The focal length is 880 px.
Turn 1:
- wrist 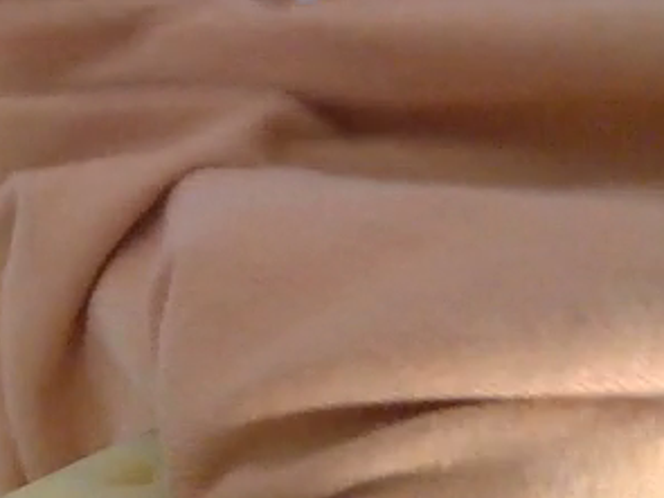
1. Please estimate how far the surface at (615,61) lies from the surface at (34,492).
roughly 0.090 metres
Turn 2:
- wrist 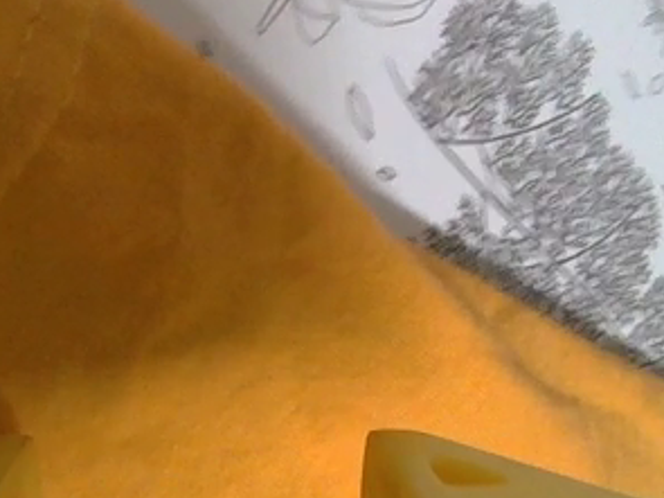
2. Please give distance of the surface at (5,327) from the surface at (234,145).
roughly 0.036 metres
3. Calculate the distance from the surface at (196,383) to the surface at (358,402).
roughly 0.028 metres
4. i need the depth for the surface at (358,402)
roughly 0.128 metres
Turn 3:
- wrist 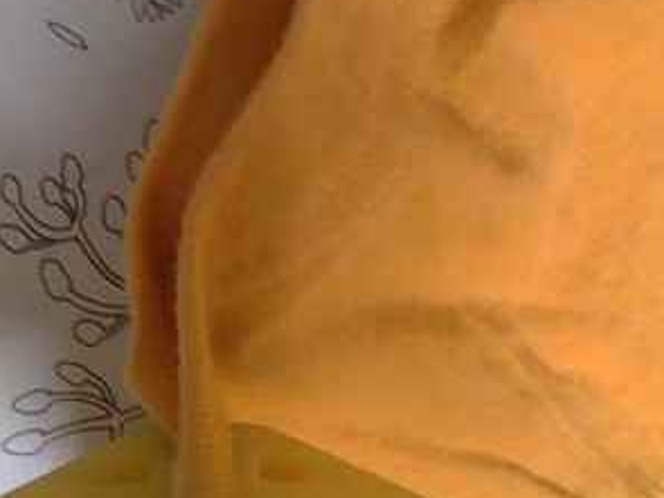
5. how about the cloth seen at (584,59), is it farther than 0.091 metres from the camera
yes
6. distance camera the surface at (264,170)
roughly 0.116 metres
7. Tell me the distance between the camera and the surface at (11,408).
roughly 0.110 metres
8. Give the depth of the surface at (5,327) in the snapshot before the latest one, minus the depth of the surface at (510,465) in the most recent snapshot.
-0.054 metres
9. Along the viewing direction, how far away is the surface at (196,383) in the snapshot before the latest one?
roughly 0.109 metres
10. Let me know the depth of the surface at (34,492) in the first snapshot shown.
roughly 0.076 metres
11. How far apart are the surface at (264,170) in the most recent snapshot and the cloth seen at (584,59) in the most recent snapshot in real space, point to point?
roughly 0.053 metres
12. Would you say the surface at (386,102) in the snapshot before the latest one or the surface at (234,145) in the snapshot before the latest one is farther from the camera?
the surface at (386,102) in the snapshot before the latest one
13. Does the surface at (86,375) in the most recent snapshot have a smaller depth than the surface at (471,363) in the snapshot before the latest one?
yes
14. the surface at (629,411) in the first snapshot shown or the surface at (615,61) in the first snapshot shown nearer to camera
the surface at (629,411) in the first snapshot shown
